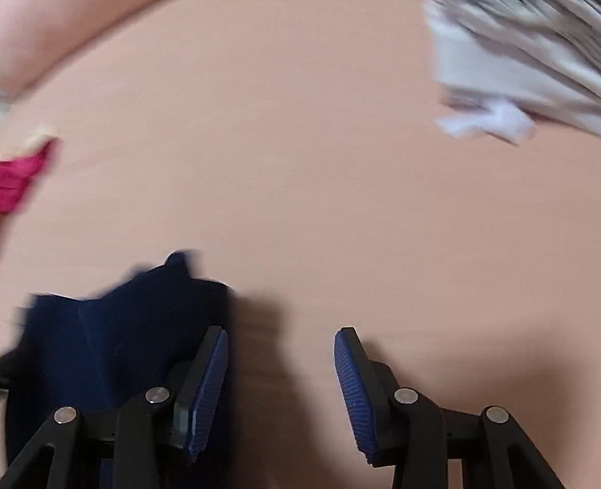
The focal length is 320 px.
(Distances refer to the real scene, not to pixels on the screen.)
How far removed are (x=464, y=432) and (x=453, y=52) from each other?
0.178 meters

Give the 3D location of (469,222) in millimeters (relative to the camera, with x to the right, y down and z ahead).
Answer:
(86, -12, 145)

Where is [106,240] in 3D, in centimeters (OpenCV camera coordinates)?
(-15.0, -0.4, 21.4)

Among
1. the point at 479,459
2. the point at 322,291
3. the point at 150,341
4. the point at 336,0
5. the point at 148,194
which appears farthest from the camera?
the point at 336,0

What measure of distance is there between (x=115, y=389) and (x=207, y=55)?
1.102ft

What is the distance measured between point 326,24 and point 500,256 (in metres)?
0.273

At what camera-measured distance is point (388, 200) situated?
0.164 metres

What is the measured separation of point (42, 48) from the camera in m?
0.503

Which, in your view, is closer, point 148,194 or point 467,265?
point 467,265

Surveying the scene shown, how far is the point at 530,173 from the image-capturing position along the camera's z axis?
14.5cm

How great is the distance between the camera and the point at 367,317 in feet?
0.462

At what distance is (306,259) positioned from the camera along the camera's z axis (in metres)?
0.162

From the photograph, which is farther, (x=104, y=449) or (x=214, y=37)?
(x=214, y=37)

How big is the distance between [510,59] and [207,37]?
1.135ft

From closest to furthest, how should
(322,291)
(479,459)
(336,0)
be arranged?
1. (479,459)
2. (322,291)
3. (336,0)

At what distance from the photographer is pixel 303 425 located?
4.95 inches

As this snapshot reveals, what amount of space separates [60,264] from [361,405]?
271 millimetres

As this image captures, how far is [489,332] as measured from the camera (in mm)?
121

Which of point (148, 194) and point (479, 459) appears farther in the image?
point (148, 194)

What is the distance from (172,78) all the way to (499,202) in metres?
0.333

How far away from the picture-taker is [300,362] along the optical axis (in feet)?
0.458

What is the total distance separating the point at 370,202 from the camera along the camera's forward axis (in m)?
0.166

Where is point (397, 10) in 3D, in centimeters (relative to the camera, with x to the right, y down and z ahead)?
(10.6, -24.4, 25.3)
